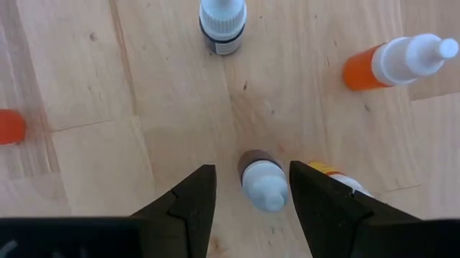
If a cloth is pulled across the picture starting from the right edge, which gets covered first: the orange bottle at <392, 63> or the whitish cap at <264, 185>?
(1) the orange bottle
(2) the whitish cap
(1) the orange bottle
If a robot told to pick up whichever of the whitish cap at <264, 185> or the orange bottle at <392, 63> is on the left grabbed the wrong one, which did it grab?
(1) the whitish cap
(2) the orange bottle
(2) the orange bottle
